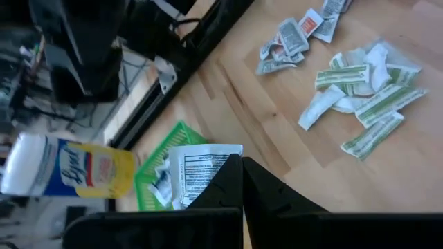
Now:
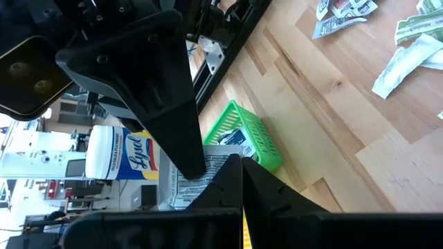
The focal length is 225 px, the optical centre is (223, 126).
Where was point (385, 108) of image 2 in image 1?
[306, 139]
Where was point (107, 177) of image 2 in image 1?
[31, 192]
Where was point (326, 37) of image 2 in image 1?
[266, 75]
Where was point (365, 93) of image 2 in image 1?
[293, 125]
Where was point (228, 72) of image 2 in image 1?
[179, 93]
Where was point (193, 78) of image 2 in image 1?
[144, 94]
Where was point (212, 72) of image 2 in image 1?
[164, 92]
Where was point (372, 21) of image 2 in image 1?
[300, 68]
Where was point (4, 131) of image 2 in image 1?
out of view
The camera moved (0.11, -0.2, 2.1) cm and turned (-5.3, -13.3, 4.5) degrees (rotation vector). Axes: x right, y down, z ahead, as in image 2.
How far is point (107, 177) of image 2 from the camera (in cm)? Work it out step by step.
In image 1: (31, 192)
Lens distortion: small
Without the rotation = (31, 192) rotated by (5.3, 13.3, -4.5) degrees = (114, 173)
Parallax in x = 114 − 107 = 7 px, too small to triangulate
Depth ≈ 43.6 cm
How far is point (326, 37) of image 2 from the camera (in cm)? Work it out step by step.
In image 1: (266, 75)
Lens distortion: small
Without the rotation = (266, 75) rotated by (5.3, 13.3, -4.5) degrees = (320, 42)
Parallax in x = 320 − 326 = -6 px, too small to triangulate
Depth ≈ 27.5 cm
